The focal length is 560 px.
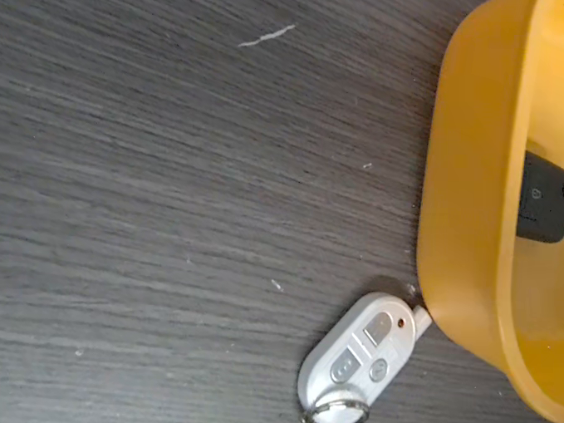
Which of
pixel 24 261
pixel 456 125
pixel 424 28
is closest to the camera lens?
pixel 24 261

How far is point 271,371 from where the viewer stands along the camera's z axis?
21.3 centimetres

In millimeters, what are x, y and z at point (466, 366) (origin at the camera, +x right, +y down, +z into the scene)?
(84, 65, 248)

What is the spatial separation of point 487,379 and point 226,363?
0.13 m

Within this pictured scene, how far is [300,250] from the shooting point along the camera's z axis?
0.701 feet

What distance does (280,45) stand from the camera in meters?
0.20

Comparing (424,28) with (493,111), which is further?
(424,28)

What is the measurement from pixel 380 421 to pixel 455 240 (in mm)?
84

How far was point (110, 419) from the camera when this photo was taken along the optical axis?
0.19 metres

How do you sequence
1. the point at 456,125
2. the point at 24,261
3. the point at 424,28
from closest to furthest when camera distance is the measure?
the point at 24,261
the point at 456,125
the point at 424,28

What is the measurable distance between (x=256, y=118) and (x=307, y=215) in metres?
0.04

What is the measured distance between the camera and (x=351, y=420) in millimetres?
214

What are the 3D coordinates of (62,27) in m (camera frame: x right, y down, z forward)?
(-0.067, -0.054, 0.178)

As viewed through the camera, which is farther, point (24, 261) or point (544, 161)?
point (544, 161)

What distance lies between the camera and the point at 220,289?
0.665ft

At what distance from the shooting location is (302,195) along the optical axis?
0.697 feet

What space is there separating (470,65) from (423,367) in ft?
0.40

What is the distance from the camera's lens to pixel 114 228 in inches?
7.38

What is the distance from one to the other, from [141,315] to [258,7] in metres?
0.11

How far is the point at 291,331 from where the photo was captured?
215 mm

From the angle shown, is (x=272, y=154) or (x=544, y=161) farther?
(x=544, y=161)

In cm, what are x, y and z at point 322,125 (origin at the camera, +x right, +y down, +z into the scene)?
(1.7, -3.2, 21.4)
